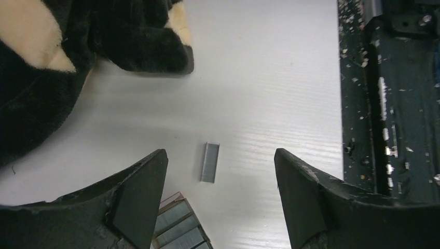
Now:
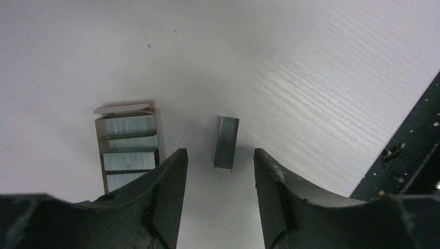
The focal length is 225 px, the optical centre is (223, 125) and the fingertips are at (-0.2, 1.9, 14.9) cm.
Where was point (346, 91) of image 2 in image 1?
[300, 124]
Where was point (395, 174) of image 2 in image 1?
[361, 160]
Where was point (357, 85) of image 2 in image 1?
[303, 117]
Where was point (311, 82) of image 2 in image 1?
[276, 128]
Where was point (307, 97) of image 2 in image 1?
[279, 138]
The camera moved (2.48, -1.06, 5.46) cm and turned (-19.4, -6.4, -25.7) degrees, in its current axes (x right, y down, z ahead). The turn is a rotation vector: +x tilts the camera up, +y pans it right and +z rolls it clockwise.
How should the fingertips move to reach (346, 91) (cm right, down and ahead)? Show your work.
Match in image 1: (300, 124)
Lens distortion: small
With the camera's turn undone = (300, 124) rotated by (19.4, 6.4, 25.7) degrees = (342, 89)
Shift in x = 342 − 346 = -4 px, too small to triangulate
Depth by eye ≈ 14.8 cm
Right of the camera = (x − centre x) × depth / focal length = (346 − 223) × 14.8 / 225 = 8.1 cm
Down from the camera = (y − centre y) × depth / focal length = (91 − 125) × 14.8 / 225 = -2.2 cm
From the fingertips = (right, down, depth) − fingertips = (8.1, -2.2, 14.8) − (-0.2, 1.9, 14.9) = (8.3, -4.1, -0.1) cm
Between the fingers? no
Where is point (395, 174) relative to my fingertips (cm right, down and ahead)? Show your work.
Match in image 1: (361, 160)
Lens distortion: small
With the camera's turn undone = (361, 160) rotated by (19.4, 6.4, 25.7) degrees = (377, 150)
Shift in y = 150 − 174 = -24 px
Pixels from centre = 150 − 125 = 25 px
Depth = (focal length × move down − pixels from centre × move ahead) / shift = (225 × (-1.06) − 25 × 5.46) / (-24) = (-238.5 − 136.5) / (-24) = -375 / (-24) = 15.6 cm
Right of the camera ≈ 12.1 cm
Down from the camera ≈ 3.5 cm
From the fingertips = (right, down, depth) − fingertips = (12.1, 3.5, 15.6) − (-0.2, 1.9, 14.9) = (12.3, 1.6, 0.7) cm
Between the fingers? no
